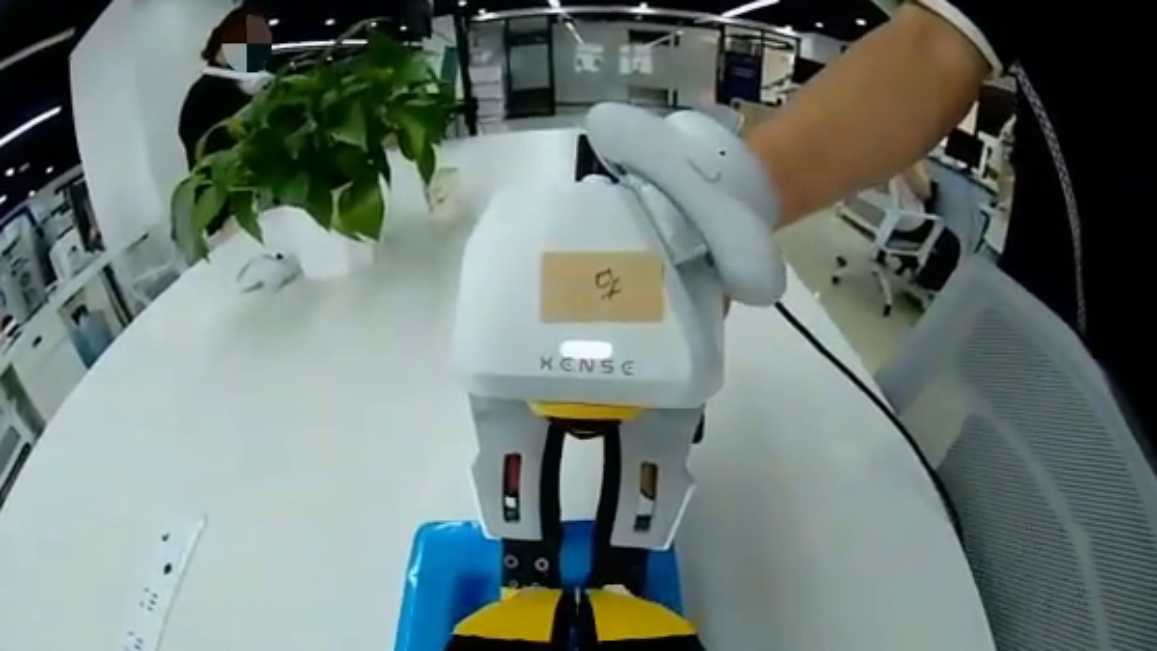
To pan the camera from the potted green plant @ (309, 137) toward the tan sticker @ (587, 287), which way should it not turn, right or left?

left

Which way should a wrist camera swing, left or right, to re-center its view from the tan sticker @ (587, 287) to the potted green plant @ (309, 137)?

left

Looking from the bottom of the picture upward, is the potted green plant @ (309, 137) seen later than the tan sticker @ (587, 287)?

yes

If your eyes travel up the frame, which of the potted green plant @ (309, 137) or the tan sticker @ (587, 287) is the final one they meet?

the potted green plant

